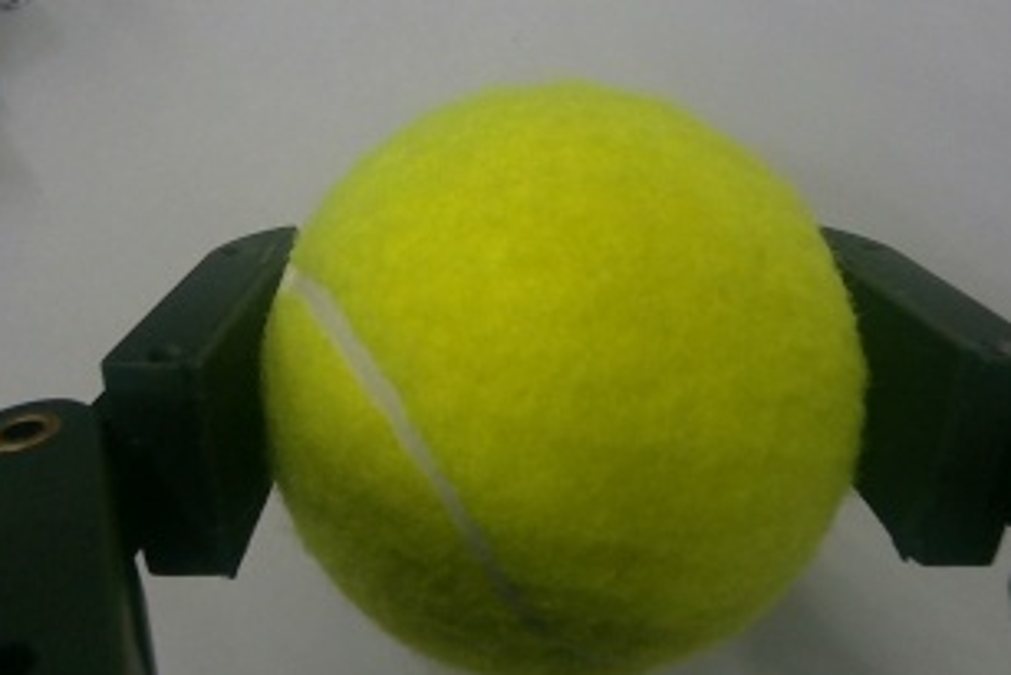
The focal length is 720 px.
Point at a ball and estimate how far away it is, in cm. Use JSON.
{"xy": [564, 370], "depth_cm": 6.4}
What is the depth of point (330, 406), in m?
0.07
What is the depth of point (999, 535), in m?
0.07
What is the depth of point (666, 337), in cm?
6.6
